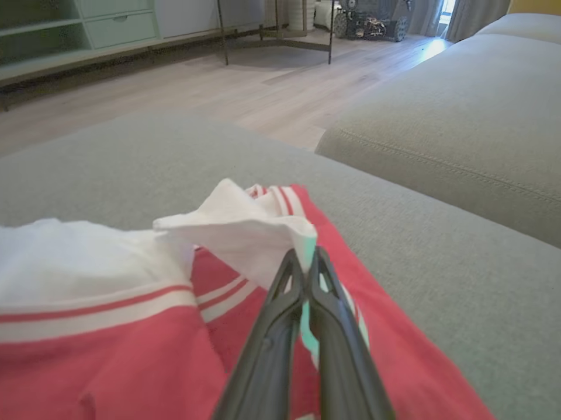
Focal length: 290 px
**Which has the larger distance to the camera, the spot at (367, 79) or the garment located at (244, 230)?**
spot at (367, 79)

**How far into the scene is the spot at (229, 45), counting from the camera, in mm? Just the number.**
2526

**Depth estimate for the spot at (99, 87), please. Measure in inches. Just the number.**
71.0

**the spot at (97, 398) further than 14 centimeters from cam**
no

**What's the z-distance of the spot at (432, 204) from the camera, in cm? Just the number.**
25.5

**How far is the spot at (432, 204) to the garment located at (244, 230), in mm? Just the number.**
197

